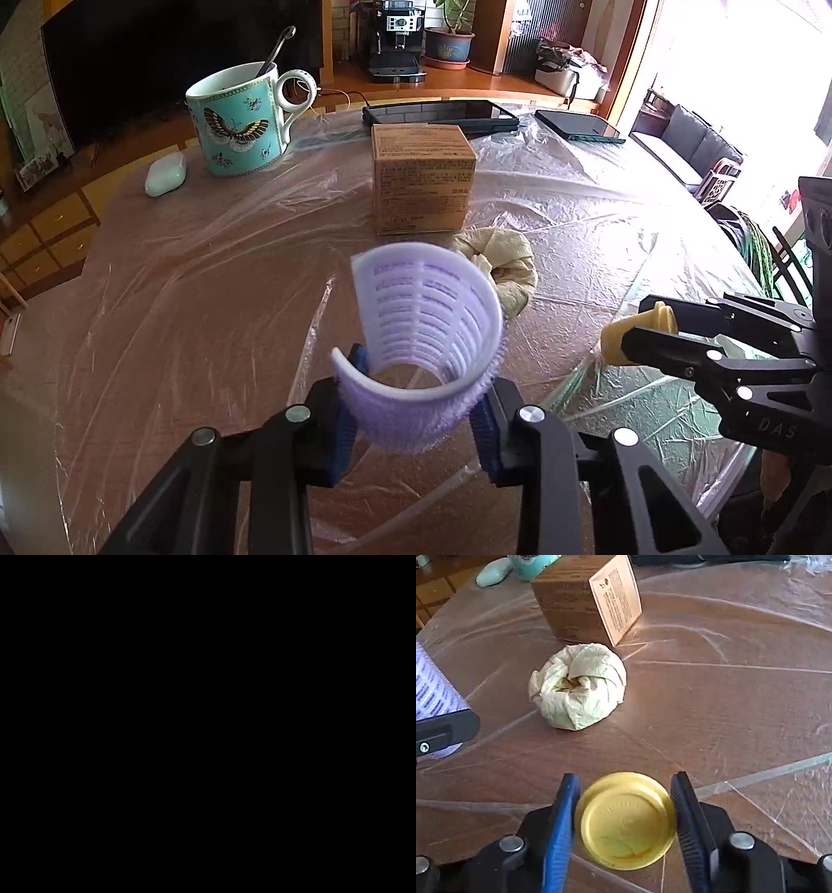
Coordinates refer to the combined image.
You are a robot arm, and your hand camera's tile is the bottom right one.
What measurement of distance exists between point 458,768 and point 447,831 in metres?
0.045

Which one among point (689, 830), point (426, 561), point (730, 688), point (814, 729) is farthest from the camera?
point (426, 561)

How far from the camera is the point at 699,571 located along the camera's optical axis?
249 mm

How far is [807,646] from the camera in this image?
17.5cm

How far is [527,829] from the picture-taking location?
0.089m

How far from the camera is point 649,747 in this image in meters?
0.166

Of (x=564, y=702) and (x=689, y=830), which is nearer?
(x=689, y=830)

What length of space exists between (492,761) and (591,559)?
150 mm

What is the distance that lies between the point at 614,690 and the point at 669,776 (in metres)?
0.058

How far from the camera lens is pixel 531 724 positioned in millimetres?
197

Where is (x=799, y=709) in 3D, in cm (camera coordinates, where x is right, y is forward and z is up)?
(9.6, 15.3, 0.7)

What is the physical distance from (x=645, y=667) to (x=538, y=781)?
97 millimetres

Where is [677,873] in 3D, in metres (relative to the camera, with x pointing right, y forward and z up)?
(0.023, 0.125, -0.065)

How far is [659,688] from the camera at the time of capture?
0.187 metres

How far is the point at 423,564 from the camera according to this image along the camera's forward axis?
6.162ft

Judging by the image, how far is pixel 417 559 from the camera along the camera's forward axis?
1843mm

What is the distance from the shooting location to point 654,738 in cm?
16.8

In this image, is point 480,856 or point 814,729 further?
point 814,729

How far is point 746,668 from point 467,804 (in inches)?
7.47

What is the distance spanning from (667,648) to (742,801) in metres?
0.114

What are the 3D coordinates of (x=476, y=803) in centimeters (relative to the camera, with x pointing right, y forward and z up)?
(-8.9, 17.3, -4.9)

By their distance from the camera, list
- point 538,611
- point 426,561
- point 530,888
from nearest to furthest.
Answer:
point 530,888, point 538,611, point 426,561

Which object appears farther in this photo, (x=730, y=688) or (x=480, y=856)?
(x=730, y=688)
